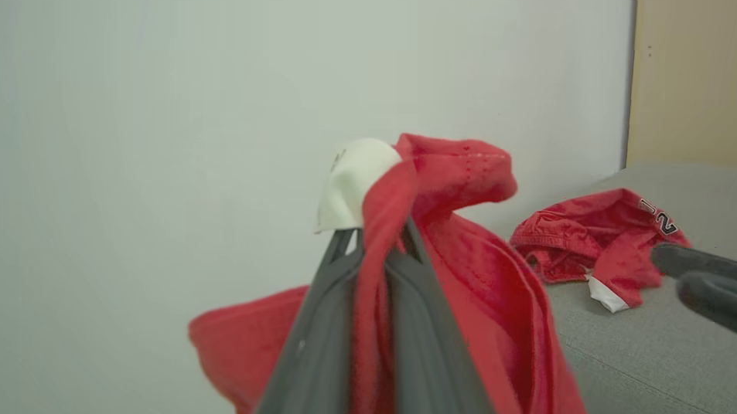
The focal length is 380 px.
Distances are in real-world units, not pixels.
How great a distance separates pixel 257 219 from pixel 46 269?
25.0cm

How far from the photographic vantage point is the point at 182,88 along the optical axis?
1.497ft

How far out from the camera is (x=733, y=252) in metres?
0.55

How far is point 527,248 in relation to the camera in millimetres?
570

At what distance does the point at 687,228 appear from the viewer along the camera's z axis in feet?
2.16

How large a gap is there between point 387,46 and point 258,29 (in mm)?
236

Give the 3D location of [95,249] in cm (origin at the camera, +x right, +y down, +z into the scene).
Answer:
(-31.7, 5.0, 43.8)

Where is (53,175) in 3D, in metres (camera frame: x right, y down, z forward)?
(-0.339, -0.033, 0.395)

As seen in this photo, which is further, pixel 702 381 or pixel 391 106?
pixel 391 106

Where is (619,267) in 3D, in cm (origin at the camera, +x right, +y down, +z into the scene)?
(32.2, 7.8, 48.9)

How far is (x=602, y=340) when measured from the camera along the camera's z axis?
459mm

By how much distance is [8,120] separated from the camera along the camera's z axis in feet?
1.18

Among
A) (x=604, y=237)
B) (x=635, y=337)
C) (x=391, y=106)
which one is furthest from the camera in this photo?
(x=391, y=106)

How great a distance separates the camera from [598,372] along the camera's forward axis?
442 millimetres

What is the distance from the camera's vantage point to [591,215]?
543mm

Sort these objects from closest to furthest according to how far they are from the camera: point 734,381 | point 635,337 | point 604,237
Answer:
point 734,381, point 635,337, point 604,237

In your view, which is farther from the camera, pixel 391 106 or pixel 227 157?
pixel 391 106

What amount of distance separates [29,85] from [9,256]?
180 mm

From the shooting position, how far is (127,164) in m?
0.44

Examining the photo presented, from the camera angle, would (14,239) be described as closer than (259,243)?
Yes

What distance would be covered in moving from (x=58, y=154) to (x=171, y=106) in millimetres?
128

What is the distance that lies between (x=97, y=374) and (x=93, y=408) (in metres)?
0.05

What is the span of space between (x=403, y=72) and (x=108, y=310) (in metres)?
0.57
